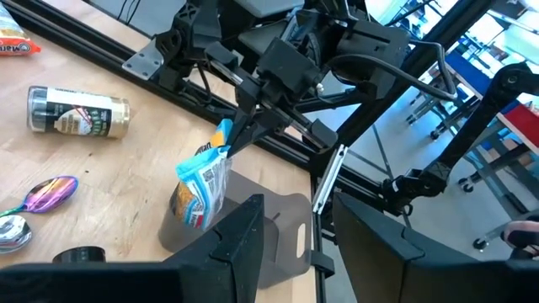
<question>Quick check: width of the barcoded jar? Measure in centimeters. Tell me briefly.</question>
<answer>Something like 5.8 centimetres.</answer>
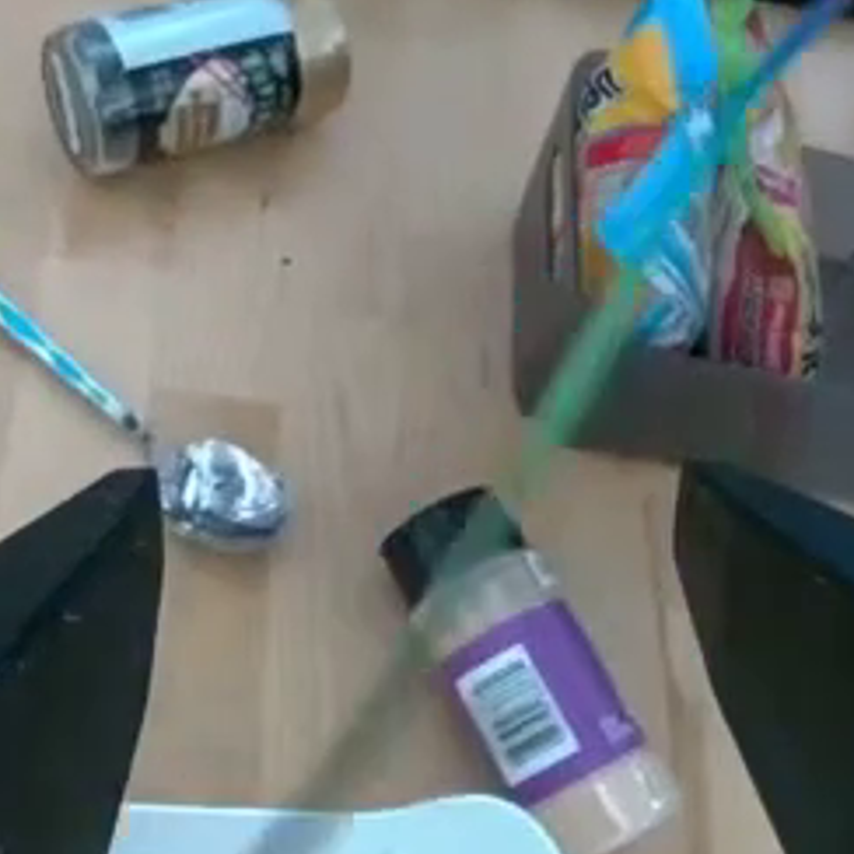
<question>Quick check: width of the small jar at <519, 663>? Measure in centimeters. Tell me briefly.</question>
<answer>Something like 4.3 centimetres.</answer>
